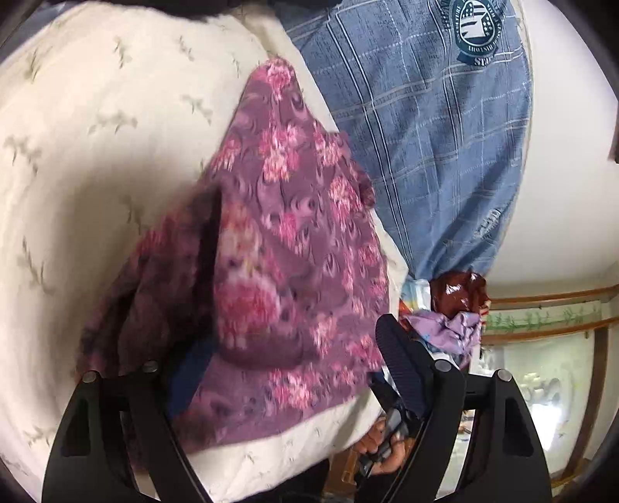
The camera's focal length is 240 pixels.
Prompt: need distance the spot at pixel (319, 63) to the blue checked cloth near (418, 135)
Answer in a sentence.
Response: As the crow flies, the spot at pixel (319, 63) to the blue checked cloth near (418, 135) is 19.3 centimeters.

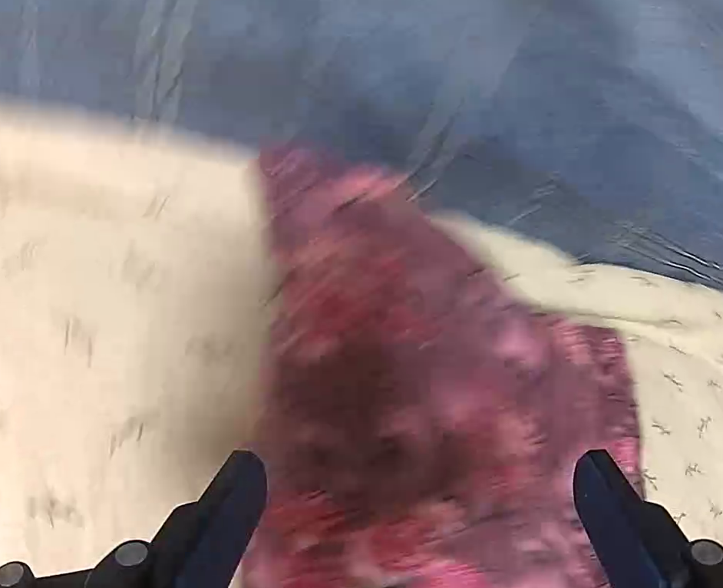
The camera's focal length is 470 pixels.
Prompt: need distance the spot at pixel (549, 196) to the spot at pixel (688, 12)
Answer in a sentence.
Response: As the crow flies, the spot at pixel (549, 196) to the spot at pixel (688, 12) is 16.3 centimeters.

